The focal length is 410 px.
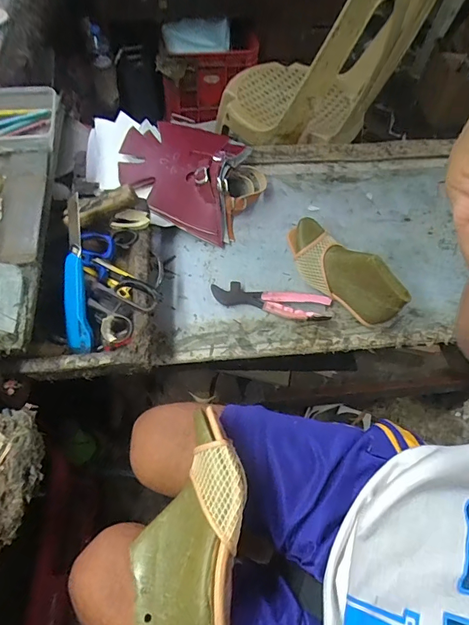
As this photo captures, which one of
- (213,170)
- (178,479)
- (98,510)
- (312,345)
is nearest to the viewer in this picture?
(178,479)

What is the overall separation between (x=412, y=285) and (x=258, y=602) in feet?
1.821

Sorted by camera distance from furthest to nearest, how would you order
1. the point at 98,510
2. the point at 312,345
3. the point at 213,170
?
1. the point at 98,510
2. the point at 213,170
3. the point at 312,345

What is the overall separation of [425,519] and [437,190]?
2.358 feet

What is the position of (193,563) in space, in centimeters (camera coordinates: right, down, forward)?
(-4.0, 24.4, 40.0)

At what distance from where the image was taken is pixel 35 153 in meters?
0.618

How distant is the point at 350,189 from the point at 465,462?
1.983 feet

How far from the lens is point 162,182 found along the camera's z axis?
0.744 m

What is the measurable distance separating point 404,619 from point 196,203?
0.639 meters

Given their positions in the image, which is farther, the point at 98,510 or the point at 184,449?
the point at 98,510

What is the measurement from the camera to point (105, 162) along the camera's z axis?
2.522ft

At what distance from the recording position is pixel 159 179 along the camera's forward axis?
74.7 centimetres

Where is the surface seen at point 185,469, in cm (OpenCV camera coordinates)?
(-5.7, 18.4, 48.1)

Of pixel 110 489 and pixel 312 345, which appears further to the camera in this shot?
pixel 110 489

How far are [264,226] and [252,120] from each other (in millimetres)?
419

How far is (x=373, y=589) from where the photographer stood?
1.179ft

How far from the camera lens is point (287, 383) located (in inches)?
37.28

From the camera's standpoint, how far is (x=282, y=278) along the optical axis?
0.717 metres

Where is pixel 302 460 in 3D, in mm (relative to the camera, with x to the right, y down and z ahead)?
(80, 174, 485)

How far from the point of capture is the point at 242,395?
0.942 meters

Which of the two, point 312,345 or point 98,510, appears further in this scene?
point 98,510

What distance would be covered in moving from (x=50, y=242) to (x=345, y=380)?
0.690 metres

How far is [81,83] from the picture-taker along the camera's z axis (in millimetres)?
1413
